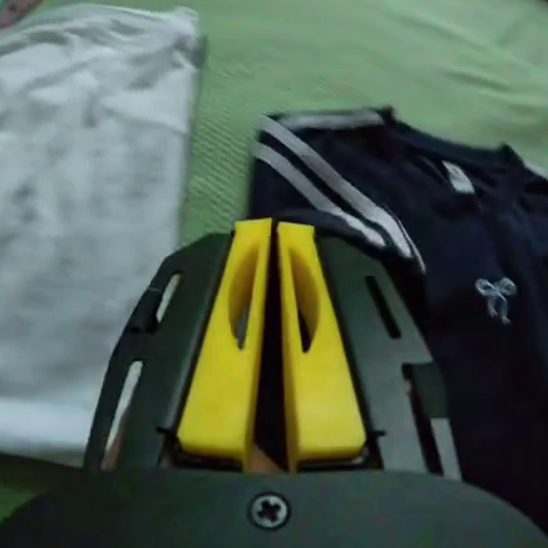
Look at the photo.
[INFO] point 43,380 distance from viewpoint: 16.5 cm
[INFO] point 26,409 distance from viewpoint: 15.8 cm
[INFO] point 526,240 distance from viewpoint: 26.2 cm
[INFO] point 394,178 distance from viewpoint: 26.5 cm
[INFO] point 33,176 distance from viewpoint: 17.7 cm
